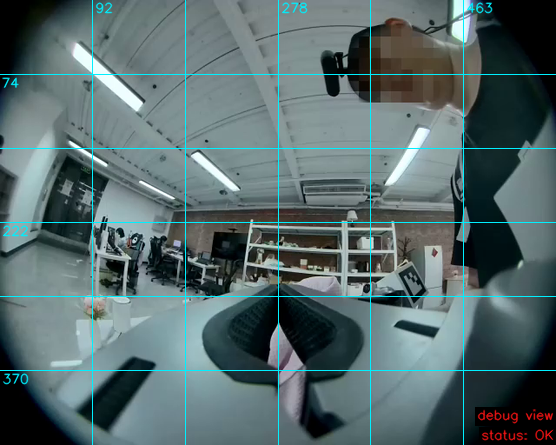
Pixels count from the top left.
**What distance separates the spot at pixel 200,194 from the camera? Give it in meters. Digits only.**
4.55

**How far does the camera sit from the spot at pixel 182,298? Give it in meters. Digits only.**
2.60

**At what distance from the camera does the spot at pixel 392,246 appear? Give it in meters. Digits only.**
2.32

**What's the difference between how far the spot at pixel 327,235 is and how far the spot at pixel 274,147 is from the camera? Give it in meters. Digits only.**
1.15

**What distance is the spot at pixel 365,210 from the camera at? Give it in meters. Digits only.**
3.38

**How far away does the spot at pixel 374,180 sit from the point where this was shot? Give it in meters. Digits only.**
2.72

